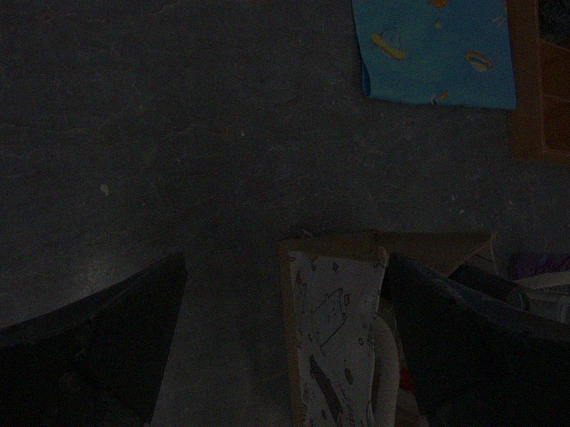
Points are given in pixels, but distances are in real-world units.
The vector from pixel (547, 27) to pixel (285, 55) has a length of 17.1 in.
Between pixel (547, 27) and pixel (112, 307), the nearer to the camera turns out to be pixel (112, 307).
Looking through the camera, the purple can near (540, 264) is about 19.2 in away.
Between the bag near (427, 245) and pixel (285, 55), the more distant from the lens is pixel (285, 55).
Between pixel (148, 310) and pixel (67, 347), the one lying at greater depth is pixel (148, 310).
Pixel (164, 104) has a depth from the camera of 13.3 in.
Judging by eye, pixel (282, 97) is 15.3 in from the camera.
